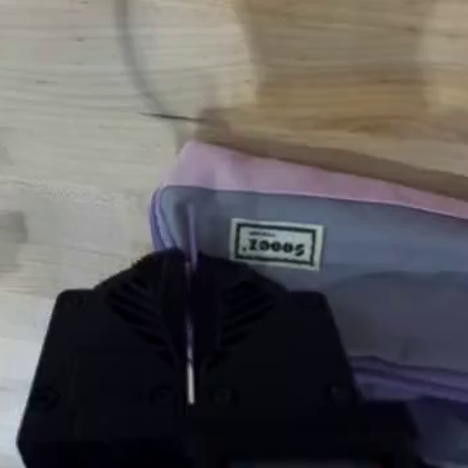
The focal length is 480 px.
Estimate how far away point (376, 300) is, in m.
0.212
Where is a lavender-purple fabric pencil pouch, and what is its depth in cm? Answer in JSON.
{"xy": [458, 280], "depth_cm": 21.1}
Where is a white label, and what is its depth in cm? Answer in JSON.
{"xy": [281, 245], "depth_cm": 21.4}
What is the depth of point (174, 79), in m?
0.229
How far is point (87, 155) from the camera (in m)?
0.259
